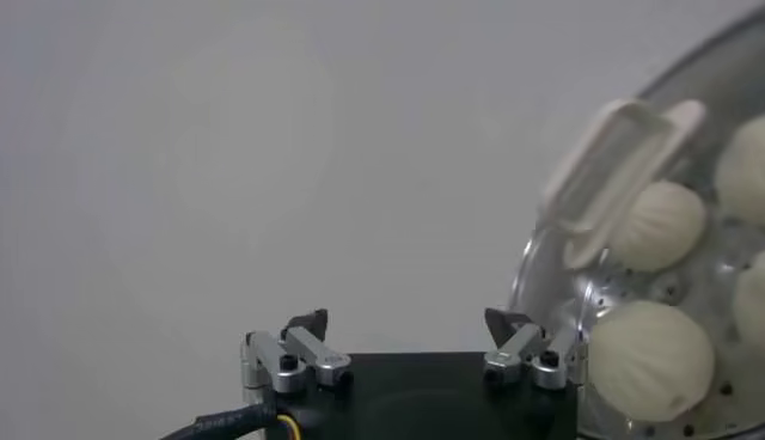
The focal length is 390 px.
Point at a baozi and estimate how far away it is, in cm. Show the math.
Pixel: (658, 232)
Edges: (631, 268), (688, 190)
Size in the image = √((688 − 631)² + (268 − 190)²) = 97 px
True size ≈ 7.1 cm
Depth = focal length × true size / size in the image = 390 × 7.1 / 97 = 28.5 cm
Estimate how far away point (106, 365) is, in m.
0.602
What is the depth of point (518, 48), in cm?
50.0
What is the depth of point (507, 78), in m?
0.508
